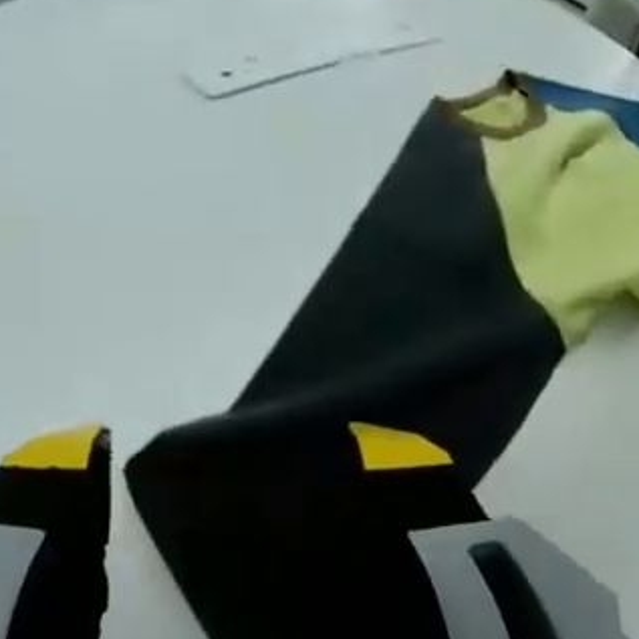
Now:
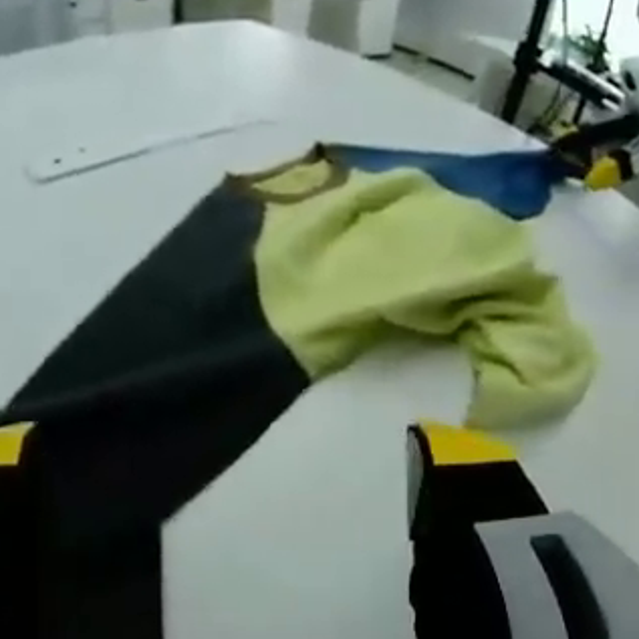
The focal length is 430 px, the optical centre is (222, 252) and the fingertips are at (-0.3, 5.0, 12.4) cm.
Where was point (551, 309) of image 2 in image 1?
out of view
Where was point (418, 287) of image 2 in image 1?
out of view
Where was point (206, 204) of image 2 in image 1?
[420, 132]
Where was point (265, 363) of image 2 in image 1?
[530, 335]
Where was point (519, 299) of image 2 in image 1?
out of view
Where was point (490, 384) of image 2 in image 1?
out of view
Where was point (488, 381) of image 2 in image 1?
out of view
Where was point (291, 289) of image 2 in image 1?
[535, 242]
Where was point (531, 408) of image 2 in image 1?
out of view
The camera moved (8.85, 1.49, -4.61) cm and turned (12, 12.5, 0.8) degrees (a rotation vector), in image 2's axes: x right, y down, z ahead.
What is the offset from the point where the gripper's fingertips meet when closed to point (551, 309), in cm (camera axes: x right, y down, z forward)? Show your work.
Match in image 1: out of view, so can't triangulate
Depth by eye: about 22.8 cm
Right of the camera: about 22.5 cm
Down from the camera: about 3.9 cm
Offset = (right, down, depth) - fingertips = (22.5, 3.9, 22.8) - (-0.3, 5.0, 12.4) = (22.8, -1.1, 10.4) cm
If I closed now, would that point be between the fingertips? no
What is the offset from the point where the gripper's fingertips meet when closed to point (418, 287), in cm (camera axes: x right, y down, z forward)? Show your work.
Match in image 1: out of view, so can't triangulate
Depth by eye: about 23.7 cm
Right of the camera: about 11.7 cm
Down from the camera: about 2.1 cm
Offset = (right, down, depth) - fingertips = (11.7, 2.1, 23.7) - (-0.3, 5.0, 12.4) = (12.0, -2.9, 11.3) cm
If I closed now, would that point be between the fingertips? no
